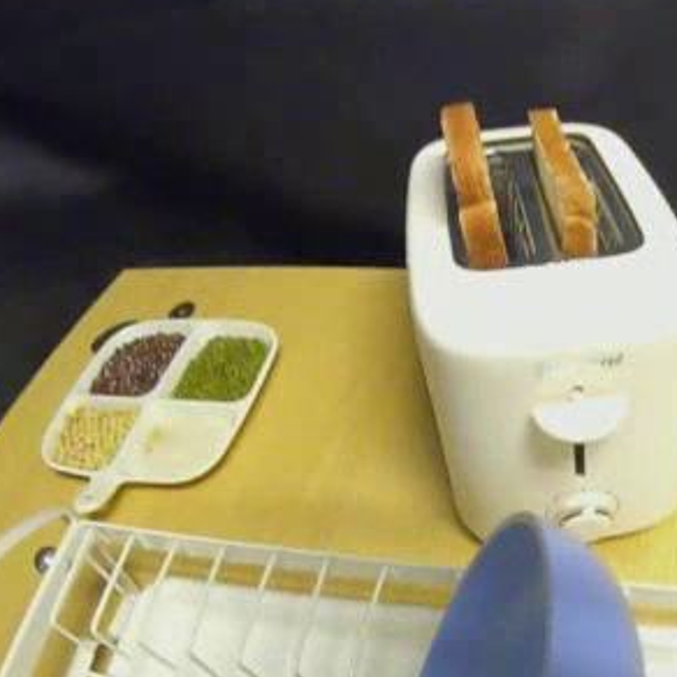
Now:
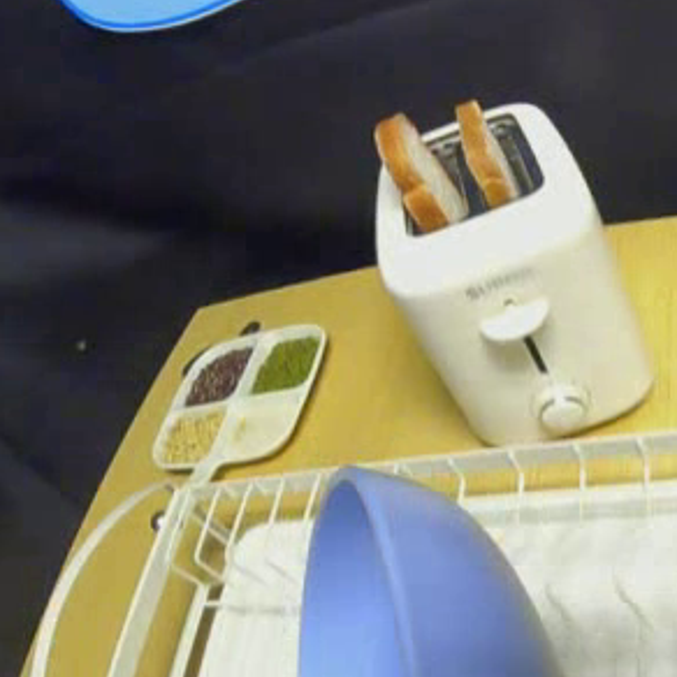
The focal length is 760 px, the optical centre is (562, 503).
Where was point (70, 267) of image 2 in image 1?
out of view
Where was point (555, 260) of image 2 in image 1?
[651, 353]
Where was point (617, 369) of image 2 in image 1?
[657, 484]
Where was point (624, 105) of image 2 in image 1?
out of view
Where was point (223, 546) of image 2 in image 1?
[121, 601]
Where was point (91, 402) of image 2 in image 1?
out of view
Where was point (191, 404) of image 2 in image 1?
[97, 391]
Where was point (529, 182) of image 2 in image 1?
[619, 233]
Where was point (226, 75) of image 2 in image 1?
[250, 7]
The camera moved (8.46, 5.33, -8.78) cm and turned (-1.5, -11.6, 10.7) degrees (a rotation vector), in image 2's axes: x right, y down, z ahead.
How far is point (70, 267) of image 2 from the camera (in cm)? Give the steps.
In image 1: out of view, so can't triangulate
Depth ~ 73.2 cm
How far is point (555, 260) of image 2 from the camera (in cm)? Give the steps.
In image 1: (651, 353)
Lens distortion: too large to triangulate
Depth ~ 37.3 cm
